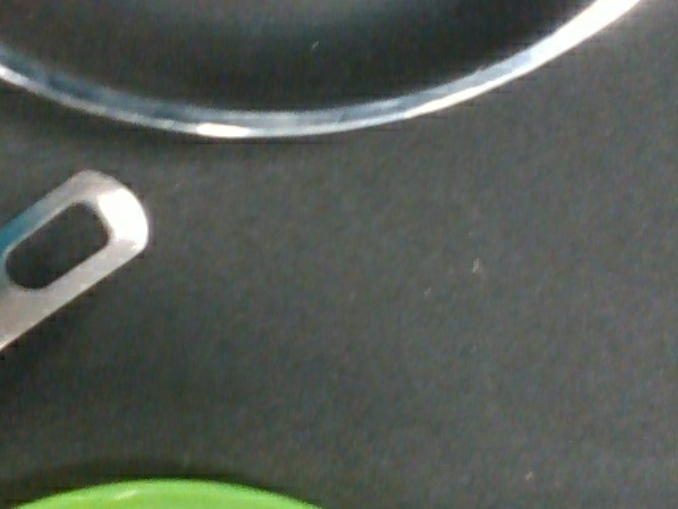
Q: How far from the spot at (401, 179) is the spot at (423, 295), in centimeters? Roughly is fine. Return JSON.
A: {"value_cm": 3}
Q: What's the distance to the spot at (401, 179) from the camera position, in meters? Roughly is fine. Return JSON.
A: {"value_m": 0.23}
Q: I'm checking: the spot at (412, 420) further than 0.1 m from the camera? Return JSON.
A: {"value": true}
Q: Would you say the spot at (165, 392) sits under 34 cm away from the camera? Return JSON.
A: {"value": true}
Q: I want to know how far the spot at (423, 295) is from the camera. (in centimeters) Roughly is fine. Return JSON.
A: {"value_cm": 23}
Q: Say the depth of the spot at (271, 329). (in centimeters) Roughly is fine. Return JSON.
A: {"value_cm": 23}
